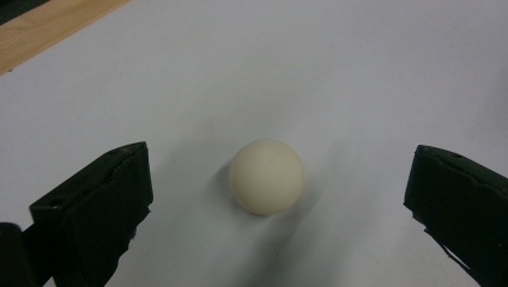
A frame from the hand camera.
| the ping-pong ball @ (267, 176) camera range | 12.5 centimeters |
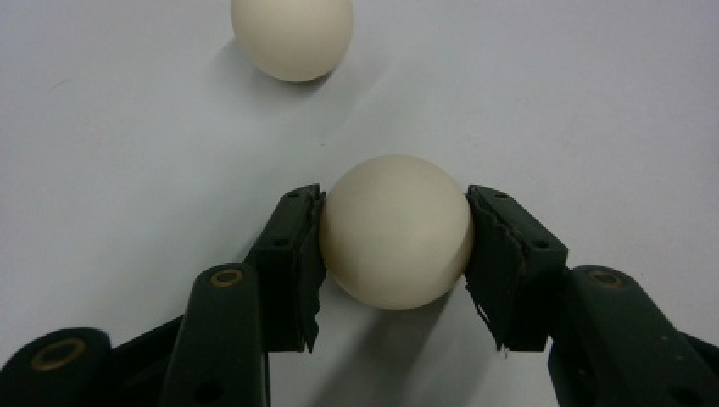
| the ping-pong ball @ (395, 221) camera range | 7.0 centimeters |
